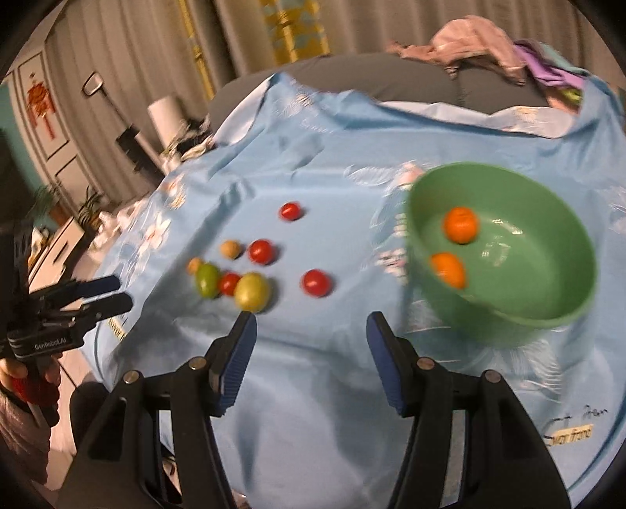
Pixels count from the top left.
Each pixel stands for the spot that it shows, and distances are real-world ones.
Input: Determine the distance from the spot at (193,135) to the spot at (158,334).
Output: about 72.8cm
Input: How far from the camera would you say the spot at (158,334) is?
Output: about 21.1cm
Input: Along the viewing direction, how far away is the spot at (193,135)?
Output: about 67.6cm
Input: Looking at this photo, would you say the spot at (224,317) is nearer to the camera than the spot at (427,373)? Yes or no?
Output: no
